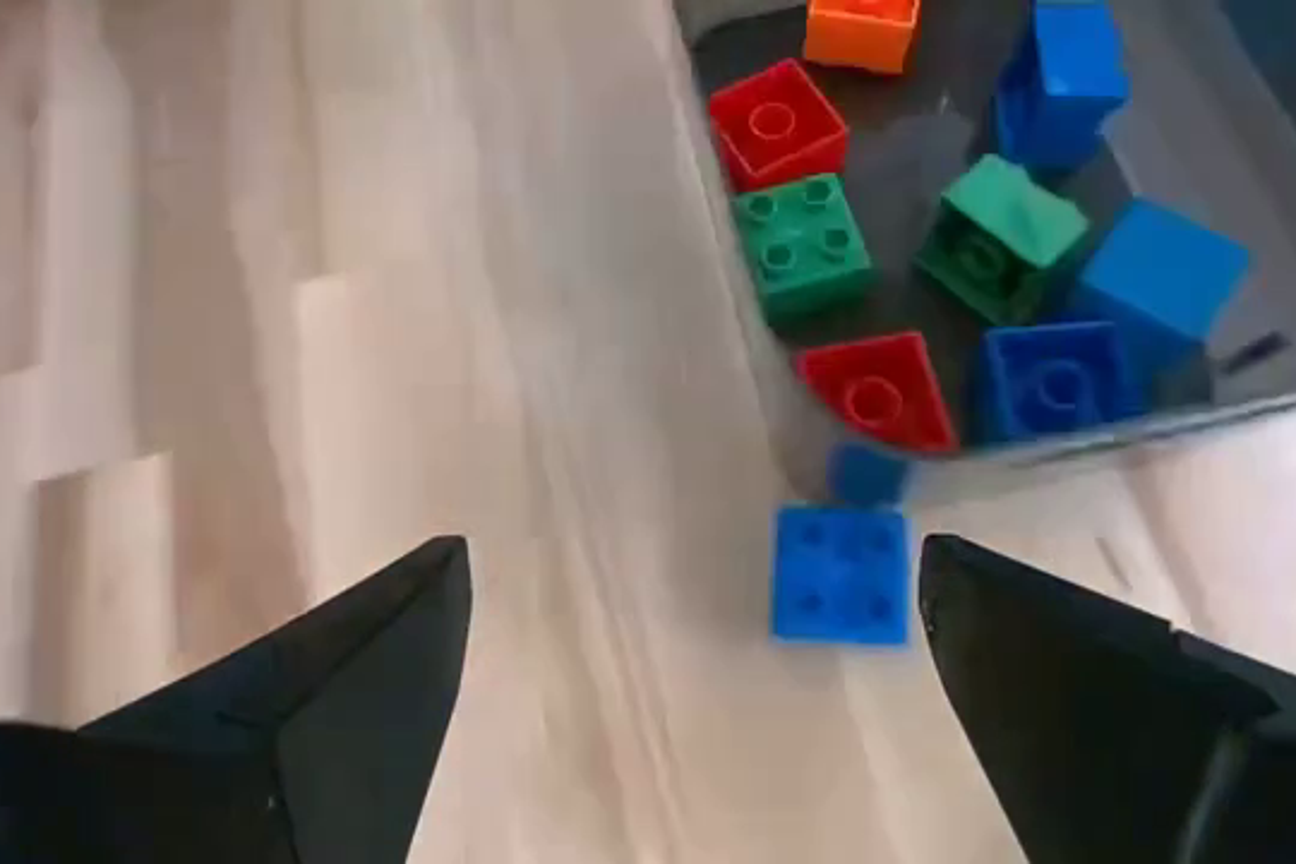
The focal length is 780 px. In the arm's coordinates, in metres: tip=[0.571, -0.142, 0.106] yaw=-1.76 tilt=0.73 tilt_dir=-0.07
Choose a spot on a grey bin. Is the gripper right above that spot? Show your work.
Grey bin: at (1263, 380)
Going straight down, the gripper lands at: (709, 643)
Error right in the picture ≈ 0.155 m
Error up in the picture ≈ 0.069 m
Picture right, in the arm's axes = (cos(yaw), sin(yaw)) = (cos(-1.76), sin(-1.76)) = (-0.188, -0.982)
Picture up, in the arm's axes = (-sin(yaw), cos(yaw)) = (0.982, -0.188)
Move = error right × picture right + error up × picture up = 0.155 × (-0.188, -0.982) + 0.069 × (0.982, -0.188) = (0.039, -0.165) m
Goal = tip + move = (0.571, -0.142) + (0.039, -0.165) = (0.610, -0.307) m
Length of the move = √(0.039² + (-0.165)²) = 0.170 m
Lined up (within 0.02 m)? 0.170 ≥ 0.02, so no
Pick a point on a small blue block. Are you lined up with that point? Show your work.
Small blue block: at (841, 577)
Going straight down, the gripper lands at: (709, 643)
Error right in the picture ≈ 0.032 m
Error up in the picture ≈ 0.013 m
Picture right, in the arm's axes = (cos(yaw), sin(yaw)) = (cos(-1.76), sin(-1.76)) = (-0.188, -0.982)
Picture up, in the arm's axes = (-sin(yaw), cos(yaw)) = (0.982, -0.188)
Move = error right × picture right + error up × picture up = 0.032 × (-0.188, -0.982) + 0.013 × (0.982, -0.188) = (0.007, -0.034) m
Goal = tip + move = (0.571, -0.142) + (0.007, -0.034) = (0.578, -0.176) m
Length of the move = √(0.007² + (-0.034)²) = 0.035 m
Lined up (within 0.02 m)? 0.035 ≥ 0.02, so no
